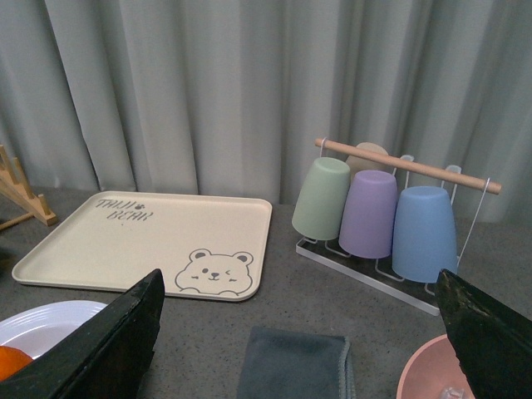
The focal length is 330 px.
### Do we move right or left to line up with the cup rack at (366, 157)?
right

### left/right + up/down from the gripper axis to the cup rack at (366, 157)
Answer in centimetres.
right by 13, down by 11

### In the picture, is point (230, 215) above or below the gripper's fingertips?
above

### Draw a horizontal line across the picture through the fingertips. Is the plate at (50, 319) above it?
no

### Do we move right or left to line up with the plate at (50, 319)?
left

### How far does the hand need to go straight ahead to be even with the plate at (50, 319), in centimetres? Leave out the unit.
20

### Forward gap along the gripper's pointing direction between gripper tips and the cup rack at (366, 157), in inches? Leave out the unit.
15

